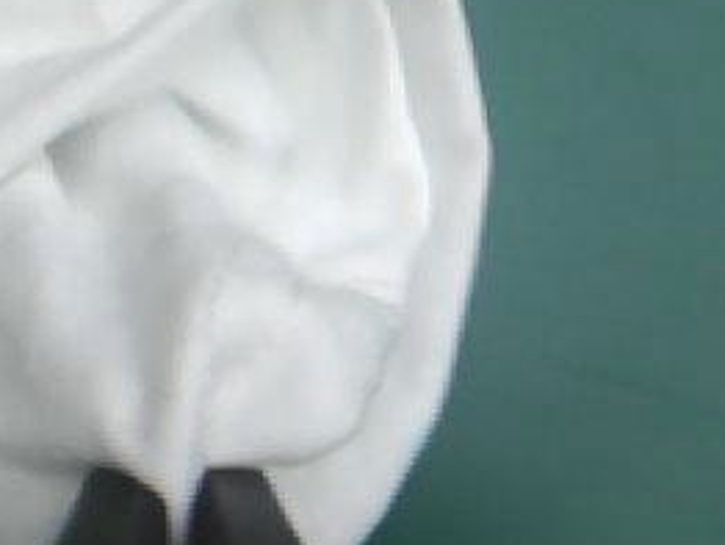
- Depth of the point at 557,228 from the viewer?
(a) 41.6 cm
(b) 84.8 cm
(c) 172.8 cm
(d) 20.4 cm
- (d)
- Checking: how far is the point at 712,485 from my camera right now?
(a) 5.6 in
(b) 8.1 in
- (b)
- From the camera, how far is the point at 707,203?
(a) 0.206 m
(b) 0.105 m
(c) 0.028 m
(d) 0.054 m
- (a)
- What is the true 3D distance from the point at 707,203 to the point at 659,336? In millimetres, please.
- 20 mm
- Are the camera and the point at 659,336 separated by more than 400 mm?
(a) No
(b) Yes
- (a)
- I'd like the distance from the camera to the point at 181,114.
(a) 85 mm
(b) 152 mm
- (b)
